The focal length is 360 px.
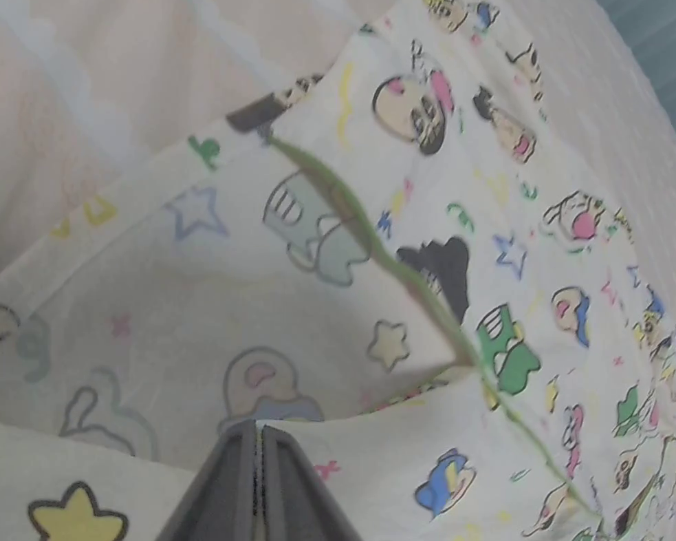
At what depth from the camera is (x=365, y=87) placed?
14.0 cm

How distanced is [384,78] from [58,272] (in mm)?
146

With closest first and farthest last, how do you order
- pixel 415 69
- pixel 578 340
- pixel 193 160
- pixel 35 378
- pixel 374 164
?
pixel 35 378
pixel 193 160
pixel 374 164
pixel 415 69
pixel 578 340

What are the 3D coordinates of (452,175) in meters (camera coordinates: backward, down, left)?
(-0.173, -0.046, -0.058)

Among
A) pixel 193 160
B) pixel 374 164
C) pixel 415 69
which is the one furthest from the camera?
pixel 415 69

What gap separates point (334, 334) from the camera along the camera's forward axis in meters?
0.136

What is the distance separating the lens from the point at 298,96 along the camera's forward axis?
14.2 centimetres

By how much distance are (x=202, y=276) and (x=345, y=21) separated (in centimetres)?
16.4

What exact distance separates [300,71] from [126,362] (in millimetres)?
142

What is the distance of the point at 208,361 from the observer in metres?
0.110

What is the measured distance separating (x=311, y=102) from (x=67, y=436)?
0.150m

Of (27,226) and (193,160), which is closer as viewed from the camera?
(27,226)

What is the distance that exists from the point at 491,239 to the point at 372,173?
0.086m

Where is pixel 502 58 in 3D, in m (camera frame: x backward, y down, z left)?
(-0.235, -0.152, -0.129)

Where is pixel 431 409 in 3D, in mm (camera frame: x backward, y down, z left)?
(-129, 51, -36)

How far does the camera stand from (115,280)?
3.75 inches

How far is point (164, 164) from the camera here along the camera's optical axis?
0.107m

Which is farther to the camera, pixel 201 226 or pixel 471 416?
pixel 471 416

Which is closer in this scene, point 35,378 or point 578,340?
point 35,378

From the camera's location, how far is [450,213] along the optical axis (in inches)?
6.65

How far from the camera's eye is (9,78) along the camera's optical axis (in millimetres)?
84

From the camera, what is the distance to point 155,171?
0.105 m

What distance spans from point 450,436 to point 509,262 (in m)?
0.101
